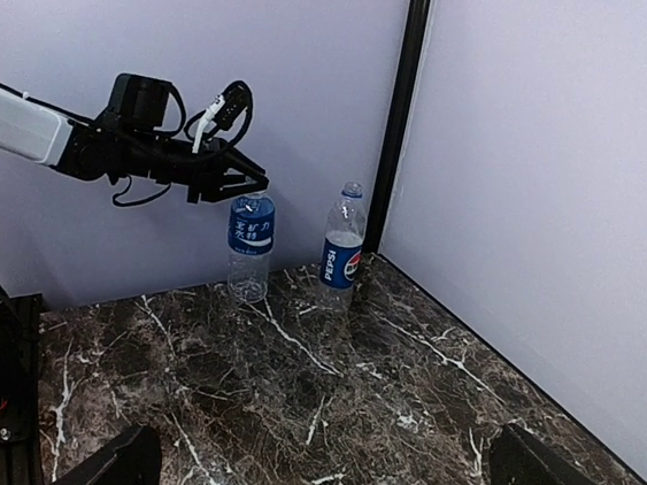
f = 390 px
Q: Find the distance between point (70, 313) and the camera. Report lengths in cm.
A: 56
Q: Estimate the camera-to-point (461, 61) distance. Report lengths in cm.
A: 65
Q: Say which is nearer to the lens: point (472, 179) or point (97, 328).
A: point (97, 328)
